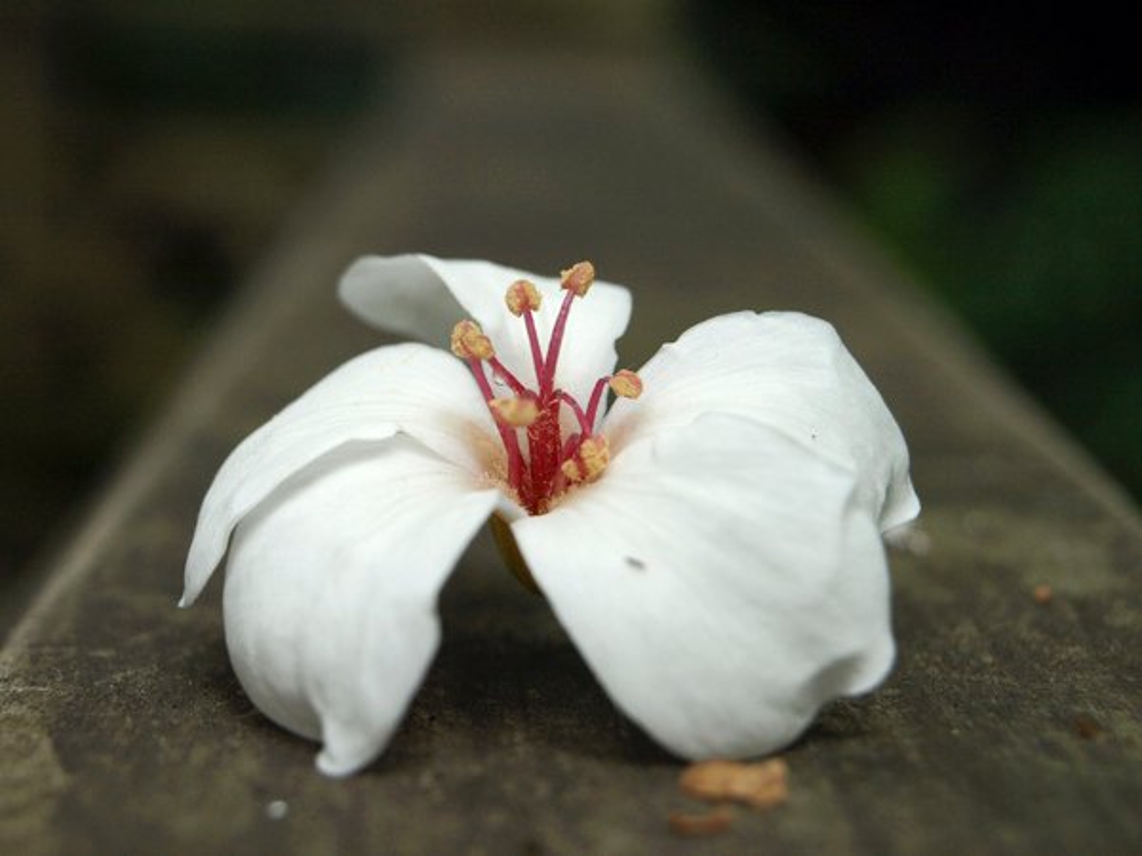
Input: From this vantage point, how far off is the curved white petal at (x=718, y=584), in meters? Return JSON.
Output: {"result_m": 0.114}
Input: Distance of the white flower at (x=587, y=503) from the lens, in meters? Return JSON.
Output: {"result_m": 0.122}
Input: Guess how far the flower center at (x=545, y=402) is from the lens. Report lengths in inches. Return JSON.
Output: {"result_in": 5.2}
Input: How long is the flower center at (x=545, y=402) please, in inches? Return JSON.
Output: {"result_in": 0.5}
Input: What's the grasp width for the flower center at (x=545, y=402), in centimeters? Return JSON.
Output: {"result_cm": 0.9}
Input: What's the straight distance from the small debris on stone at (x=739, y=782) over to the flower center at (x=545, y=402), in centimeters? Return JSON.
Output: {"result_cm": 3.0}
